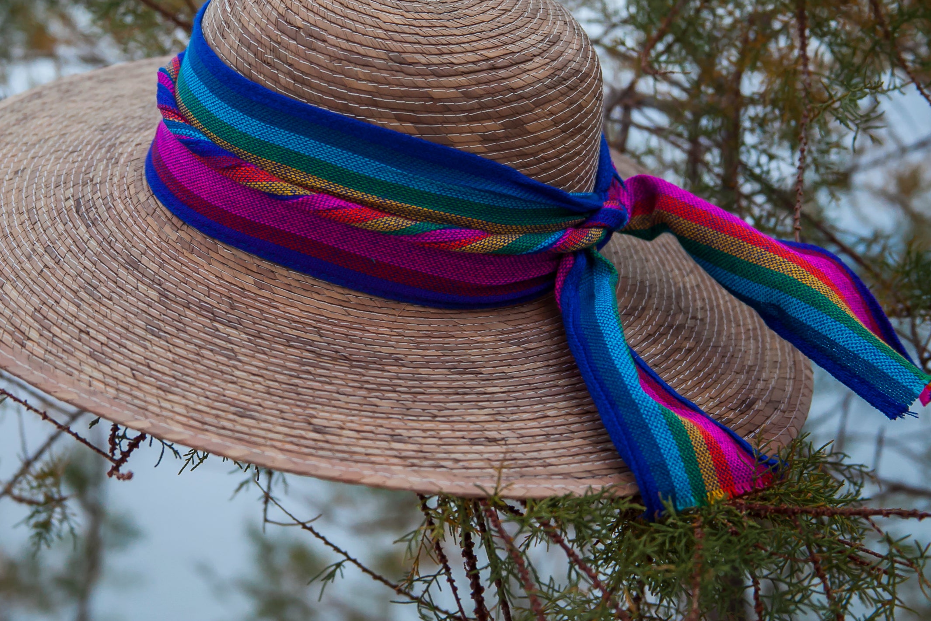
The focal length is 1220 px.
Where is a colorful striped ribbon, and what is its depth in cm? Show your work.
Pixel: (505, 254)
Opposite edges: (158, 126), (925, 400)
Apparent span = √((925 − 158)² + (400 − 126)²) = 814 px
True span ≈ 36.3 cm
Distance from the camera = focal length × true span ÷ apparent span = 1220 × 36.3 ÷ 814 = 54.4 cm
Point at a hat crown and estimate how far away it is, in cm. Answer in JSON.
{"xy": [419, 47], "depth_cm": 52.6}
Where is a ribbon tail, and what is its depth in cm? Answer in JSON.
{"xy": [789, 293], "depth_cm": 57.0}
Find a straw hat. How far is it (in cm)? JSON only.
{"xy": [295, 336], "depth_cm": 52.9}
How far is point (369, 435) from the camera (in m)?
0.491
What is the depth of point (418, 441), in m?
0.493
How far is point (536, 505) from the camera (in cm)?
48.3
